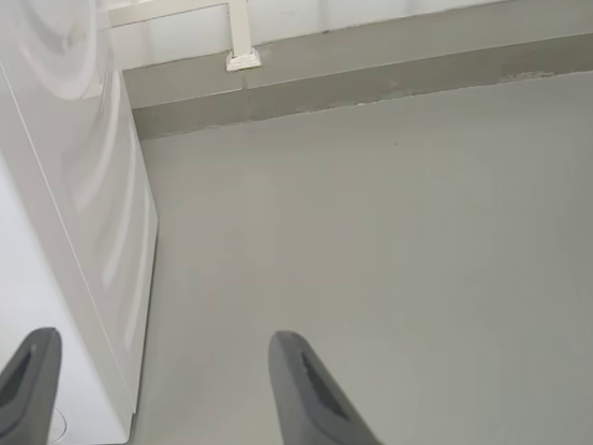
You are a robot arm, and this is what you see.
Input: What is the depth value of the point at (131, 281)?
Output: It's 57.8 centimetres away.
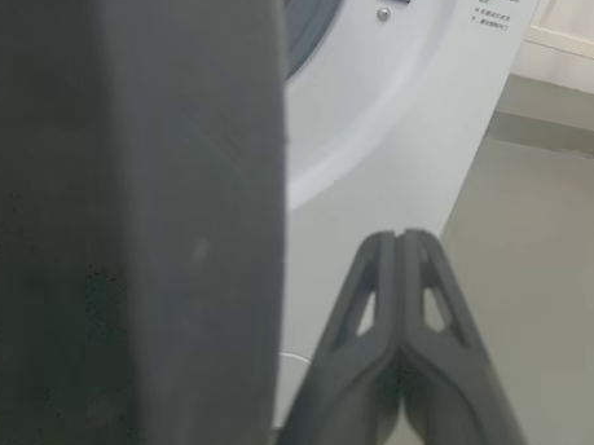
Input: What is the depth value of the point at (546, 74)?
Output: It's 133.1 centimetres away.
